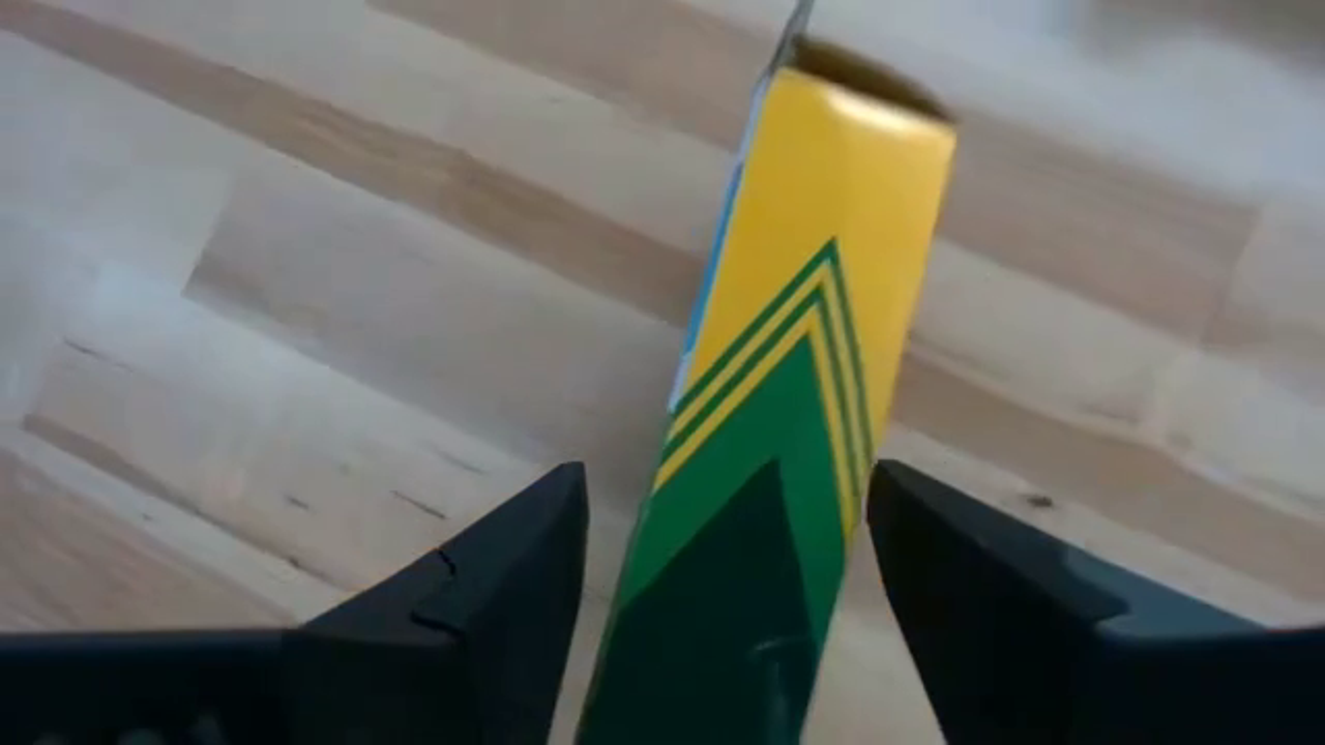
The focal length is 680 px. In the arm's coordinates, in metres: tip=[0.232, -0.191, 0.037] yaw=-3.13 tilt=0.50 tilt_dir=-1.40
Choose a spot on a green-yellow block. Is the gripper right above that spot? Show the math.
Green-yellow block: at (775, 352)
Where the gripper would land: (735, 490)
Error right in the image ≈ 0.005 m
Error up in the image ≈ 0.019 m
Image right, in the arm's axes = (cos(yaw), sin(yaw)) = (cos(-3.13), sin(-3.13)) = (-1.000, -0.012)
Image up, in the arm's axes = (-sin(yaw), cos(yaw)) = (0.012, -1.000)
Move = error right * image right + error up * image up = 0.005 * (-1.000, -0.012) + 0.019 * (0.012, -1.000) = (-0.005, -0.019) m
Goal = tip + move = (0.232, -0.191) + (-0.005, -0.019) = (0.227, -0.210) m
Distance to move = sqrt((-0.005)^2 + (-0.019)^2) = 0.01965 m
Lined up (within 0.02 m)? 0.01965 < 0.02, so yes
